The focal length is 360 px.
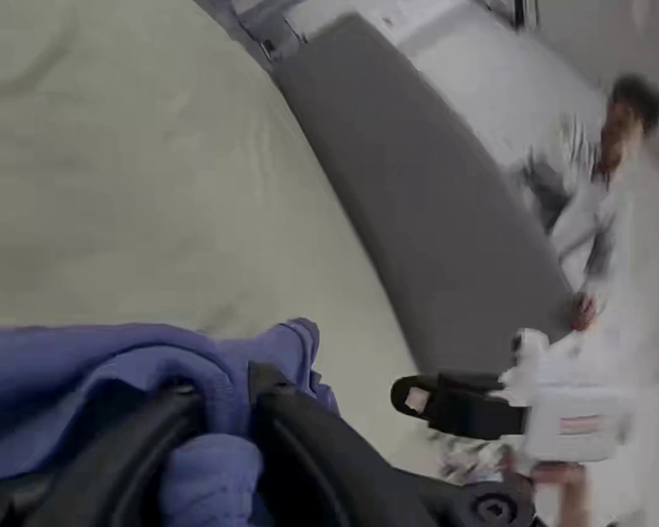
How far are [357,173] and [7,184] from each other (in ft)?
3.272

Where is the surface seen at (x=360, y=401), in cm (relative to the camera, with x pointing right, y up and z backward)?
(5.9, -22.5, -56.7)

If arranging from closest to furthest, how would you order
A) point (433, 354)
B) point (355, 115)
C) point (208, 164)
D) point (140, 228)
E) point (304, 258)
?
point (140, 228), point (208, 164), point (304, 258), point (433, 354), point (355, 115)

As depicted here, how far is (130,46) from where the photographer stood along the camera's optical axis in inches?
16.87

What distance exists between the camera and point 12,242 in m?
0.167

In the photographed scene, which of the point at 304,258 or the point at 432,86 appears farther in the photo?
the point at 432,86

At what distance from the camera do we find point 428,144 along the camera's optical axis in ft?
3.317

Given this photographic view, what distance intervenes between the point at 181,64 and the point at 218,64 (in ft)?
0.924

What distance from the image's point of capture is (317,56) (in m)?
1.234

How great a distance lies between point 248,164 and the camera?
63.4 centimetres

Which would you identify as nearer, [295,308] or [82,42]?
[82,42]

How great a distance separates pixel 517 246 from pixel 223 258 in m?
0.791

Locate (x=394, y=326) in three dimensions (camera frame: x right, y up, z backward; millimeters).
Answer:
(179, -171, -967)

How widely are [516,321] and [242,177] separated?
2.482 feet

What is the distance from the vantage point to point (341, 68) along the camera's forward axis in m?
1.182

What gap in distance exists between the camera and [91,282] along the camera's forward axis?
0.220 m

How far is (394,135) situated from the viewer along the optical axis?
41.74 inches

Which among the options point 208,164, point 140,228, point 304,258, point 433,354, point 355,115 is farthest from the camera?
point 355,115

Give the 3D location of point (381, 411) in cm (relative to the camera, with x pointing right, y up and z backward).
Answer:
(10.7, -27.3, -63.6)

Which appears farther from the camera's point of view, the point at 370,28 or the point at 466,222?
the point at 370,28

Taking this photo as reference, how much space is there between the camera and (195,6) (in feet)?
3.324

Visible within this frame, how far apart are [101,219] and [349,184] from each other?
35.74 inches

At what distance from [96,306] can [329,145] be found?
3.413ft
